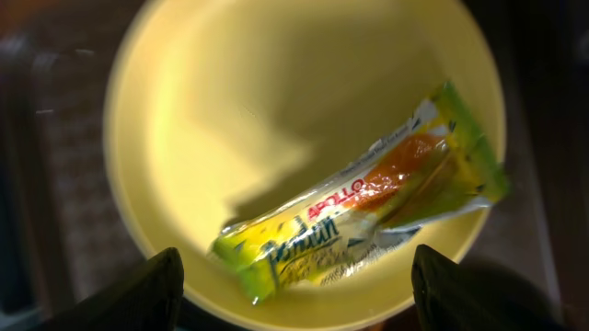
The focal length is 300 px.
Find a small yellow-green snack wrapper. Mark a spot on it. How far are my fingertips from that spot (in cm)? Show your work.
Where the fingertips would meet: pixel (291, 273), depth ≈ 9.5 cm
Small yellow-green snack wrapper: pixel (359, 221), depth ≈ 14.3 cm
Forward = object depth − fingertip depth = 14.3 − 9.5 = 4.8 cm
Right of the fingertips ≈ 3.3 cm
Down from the fingertips ≈ -0.8 cm
Straight-line distance = √(forward² + right² + down²) = √(4.8² + 3.3² + (-0.8)²) = 5.9 cm
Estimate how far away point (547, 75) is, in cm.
13.0
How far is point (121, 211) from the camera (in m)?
0.19
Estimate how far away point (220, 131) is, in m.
0.16
